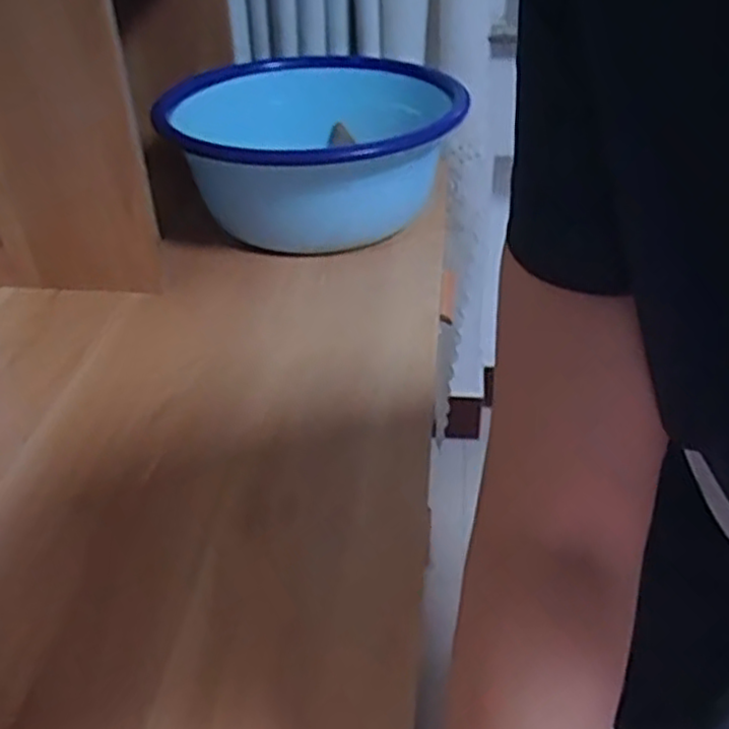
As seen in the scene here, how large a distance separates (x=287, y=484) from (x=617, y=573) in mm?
341

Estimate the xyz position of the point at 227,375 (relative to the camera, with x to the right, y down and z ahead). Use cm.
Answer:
(-13.3, 1.0, 73.7)

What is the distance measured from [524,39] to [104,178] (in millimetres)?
730

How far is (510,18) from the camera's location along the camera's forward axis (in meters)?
1.201

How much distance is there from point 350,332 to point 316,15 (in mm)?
550

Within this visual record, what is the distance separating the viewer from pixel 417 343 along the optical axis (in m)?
0.769

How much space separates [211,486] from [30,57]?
0.411 meters

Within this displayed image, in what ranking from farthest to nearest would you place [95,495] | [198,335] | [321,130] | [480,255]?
[480,255], [321,130], [198,335], [95,495]

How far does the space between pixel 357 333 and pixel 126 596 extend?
366 millimetres

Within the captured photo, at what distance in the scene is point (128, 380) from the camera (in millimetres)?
732

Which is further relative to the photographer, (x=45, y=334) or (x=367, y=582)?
(x=45, y=334)

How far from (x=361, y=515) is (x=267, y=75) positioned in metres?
0.698

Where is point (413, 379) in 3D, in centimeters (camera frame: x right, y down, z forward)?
(4.8, 1.4, 72.9)

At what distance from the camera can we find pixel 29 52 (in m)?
0.659

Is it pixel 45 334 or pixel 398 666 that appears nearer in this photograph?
pixel 398 666

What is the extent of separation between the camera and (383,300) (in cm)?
83.5

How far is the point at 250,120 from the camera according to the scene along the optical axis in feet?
3.282

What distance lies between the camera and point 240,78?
102.5cm

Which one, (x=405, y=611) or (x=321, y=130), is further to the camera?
(x=321, y=130)

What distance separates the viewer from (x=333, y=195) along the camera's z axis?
0.848 meters

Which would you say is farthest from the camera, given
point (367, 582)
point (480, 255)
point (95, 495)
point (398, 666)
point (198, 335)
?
point (480, 255)

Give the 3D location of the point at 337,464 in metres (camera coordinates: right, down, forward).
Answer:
(-0.023, 0.085, 0.638)

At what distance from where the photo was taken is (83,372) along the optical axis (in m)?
0.746
